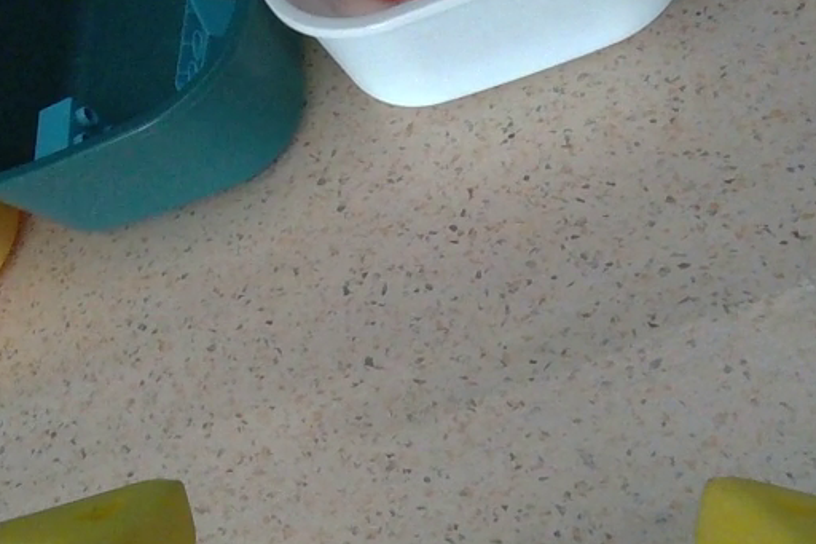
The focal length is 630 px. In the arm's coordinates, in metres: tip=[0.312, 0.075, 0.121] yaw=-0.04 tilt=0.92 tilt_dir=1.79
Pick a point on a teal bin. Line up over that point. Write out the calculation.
Teal bin: at (98, 34)
Spot straight below the gripper: (558, 532)
Gap right in the picture ≈ -0.235 m
Gap up in the picture ≈ 0.266 m
Picture right, in the arm's axes = (cos(yaw), sin(yaw)) = (cos(-0.04), sin(-0.04)) = (0.999, -0.040)
Picture up, in the arm's axes = (-sin(yaw), cos(yaw)) = (0.040, 0.999)
Move = gap right * picture right + gap up * picture up = -0.235 * (0.999, -0.040) + 0.266 * (0.040, 0.999) = (-0.224, 0.275) m
New position = tip + move = (0.312, 0.075) + (-0.224, 0.275) = (0.088, 0.350) m
Length of the move = sqrt((-0.224)^2 + 0.275^2) = 0.355 m
Lined up already (within 0.02 m)? 0.355 >= 0.02, so no
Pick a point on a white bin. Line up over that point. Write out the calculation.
White bin: at (558, 2)
Spot straight below the gripper: (558, 532)
Gap right in the picture ≈ 0.022 m
Gap up in the picture ≈ 0.160 m
Picture right, in the arm's axes = (cos(yaw), sin(yaw)) = (cos(-0.04), sin(-0.04)) = (0.999, -0.040)
Picture up, in the arm's axes = (-sin(yaw), cos(yaw)) = (0.040, 0.999)
Move = gap right * picture right + gap up * picture up = 0.022 * (0.999, -0.040) + 0.160 * (0.040, 0.999) = (0.028, 0.159) m
New position = tip + move = (0.312, 0.075) + (0.028, 0.159) = (0.340, 0.234) m
Length of the move = sqrt(0.028^2 + 0.159^2) = 0.161 m
Lined up already (within 0.02 m)? 0.161 >= 0.02, so no
